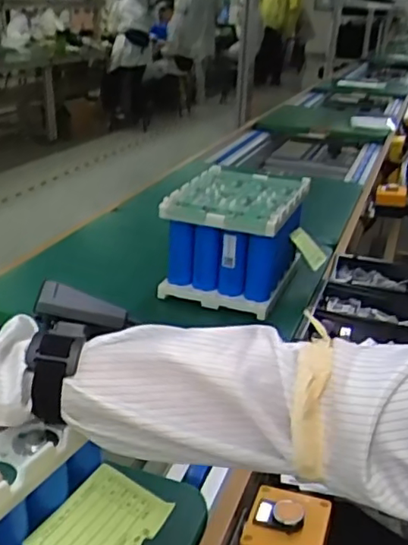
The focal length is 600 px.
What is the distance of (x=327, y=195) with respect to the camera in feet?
4.708

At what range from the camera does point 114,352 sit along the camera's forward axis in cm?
40.6

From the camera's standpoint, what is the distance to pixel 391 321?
2.910 ft

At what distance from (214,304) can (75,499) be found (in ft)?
1.656

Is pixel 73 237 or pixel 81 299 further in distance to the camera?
pixel 73 237

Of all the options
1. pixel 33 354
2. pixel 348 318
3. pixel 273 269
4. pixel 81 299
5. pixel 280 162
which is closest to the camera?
pixel 33 354

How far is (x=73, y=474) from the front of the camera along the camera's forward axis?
0.439 meters

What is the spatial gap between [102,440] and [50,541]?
0.259 feet

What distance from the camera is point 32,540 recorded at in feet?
1.299

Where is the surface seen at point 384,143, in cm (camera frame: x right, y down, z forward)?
(58.8, -42.0, 199.7)

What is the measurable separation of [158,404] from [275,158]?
6.180ft

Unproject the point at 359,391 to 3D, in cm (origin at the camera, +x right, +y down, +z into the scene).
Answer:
(9.1, 7.0, 35.3)

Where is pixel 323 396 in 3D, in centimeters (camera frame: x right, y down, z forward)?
(7.5, 7.8, 37.8)

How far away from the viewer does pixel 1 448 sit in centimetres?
40.6

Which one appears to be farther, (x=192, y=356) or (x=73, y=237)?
(x=73, y=237)

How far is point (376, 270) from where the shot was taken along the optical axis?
1.016 m

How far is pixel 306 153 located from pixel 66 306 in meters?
2.006

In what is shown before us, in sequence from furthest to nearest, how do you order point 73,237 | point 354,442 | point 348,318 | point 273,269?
point 73,237
point 273,269
point 348,318
point 354,442

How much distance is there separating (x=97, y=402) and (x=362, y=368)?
17.0cm

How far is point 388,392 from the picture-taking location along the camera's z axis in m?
0.346

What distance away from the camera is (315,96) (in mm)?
2777

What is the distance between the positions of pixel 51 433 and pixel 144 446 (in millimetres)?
81

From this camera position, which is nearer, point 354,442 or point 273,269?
point 354,442
